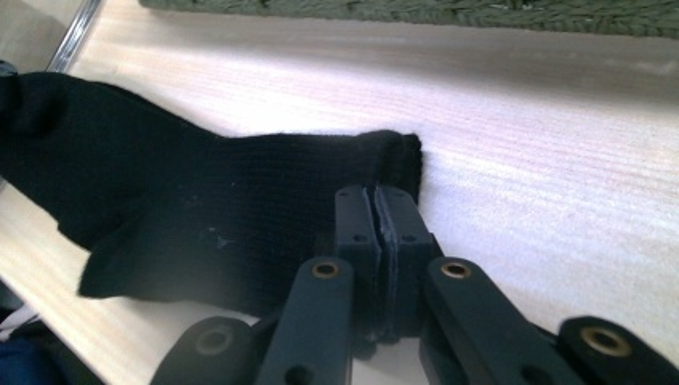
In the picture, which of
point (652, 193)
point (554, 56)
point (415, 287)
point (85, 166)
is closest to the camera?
point (415, 287)

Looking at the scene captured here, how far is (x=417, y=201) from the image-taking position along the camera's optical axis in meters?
0.124

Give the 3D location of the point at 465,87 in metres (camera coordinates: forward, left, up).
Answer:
(0.133, -0.048, 0.040)

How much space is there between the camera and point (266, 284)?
119 mm

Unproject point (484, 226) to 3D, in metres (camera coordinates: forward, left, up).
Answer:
(0.117, -0.049, -0.012)

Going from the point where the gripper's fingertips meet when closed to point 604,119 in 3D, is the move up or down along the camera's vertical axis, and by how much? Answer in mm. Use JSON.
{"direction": "up", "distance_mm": 30}

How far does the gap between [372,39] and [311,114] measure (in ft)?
0.142

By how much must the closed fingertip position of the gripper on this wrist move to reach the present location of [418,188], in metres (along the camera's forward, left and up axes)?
(0.009, -0.019, 0.007)

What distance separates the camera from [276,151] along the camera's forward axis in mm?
144

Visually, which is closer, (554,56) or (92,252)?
(554,56)

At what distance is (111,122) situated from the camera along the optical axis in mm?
194

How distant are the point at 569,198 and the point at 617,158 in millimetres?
19

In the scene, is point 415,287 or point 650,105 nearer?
point 415,287

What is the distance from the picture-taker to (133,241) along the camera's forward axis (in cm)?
16.4

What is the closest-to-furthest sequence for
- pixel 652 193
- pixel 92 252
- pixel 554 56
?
pixel 652 193
pixel 554 56
pixel 92 252

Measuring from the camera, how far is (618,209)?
10.4 cm

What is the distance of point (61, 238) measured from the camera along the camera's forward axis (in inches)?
8.14

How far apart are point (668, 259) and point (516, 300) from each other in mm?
41

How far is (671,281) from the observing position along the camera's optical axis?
95 mm

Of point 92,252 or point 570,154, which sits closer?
point 570,154

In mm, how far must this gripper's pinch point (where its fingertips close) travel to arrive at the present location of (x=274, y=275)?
38

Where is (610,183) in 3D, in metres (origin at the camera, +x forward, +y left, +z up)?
(0.106, -0.084, 0.002)

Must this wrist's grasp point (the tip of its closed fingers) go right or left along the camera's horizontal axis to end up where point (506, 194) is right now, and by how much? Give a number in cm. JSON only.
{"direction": "right", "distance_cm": 4.8}

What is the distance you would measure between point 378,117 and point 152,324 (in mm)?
140

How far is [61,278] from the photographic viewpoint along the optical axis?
0.645 feet

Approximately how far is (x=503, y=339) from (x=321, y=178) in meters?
0.083

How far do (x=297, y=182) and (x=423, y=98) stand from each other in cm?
6.0
